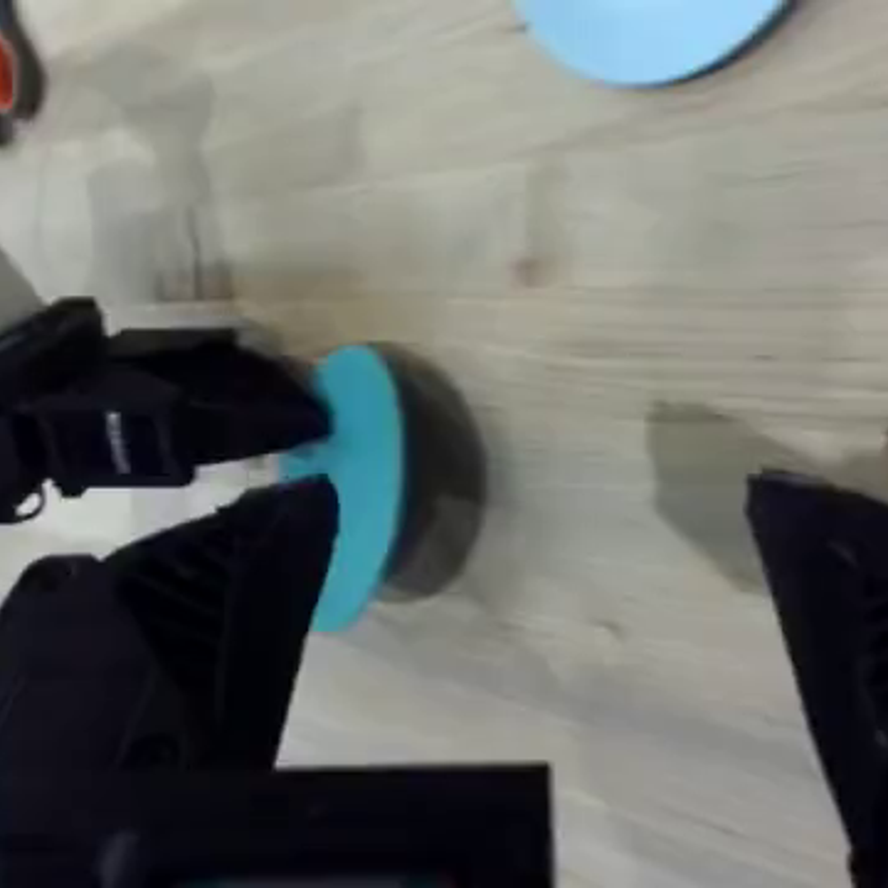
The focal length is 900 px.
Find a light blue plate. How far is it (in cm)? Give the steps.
Pixel: (358, 455)
Edge pixels: (344, 349), (344, 627)
Size in pixels = 627 - 349 = 278 px
Real size ≈ 11.3 cm
Distance = focal length × real size / size in pixels = 900 × 11.3 / 278 = 36.6 cm
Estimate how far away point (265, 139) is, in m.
0.403
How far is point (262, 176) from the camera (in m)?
0.405
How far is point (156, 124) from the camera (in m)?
0.449
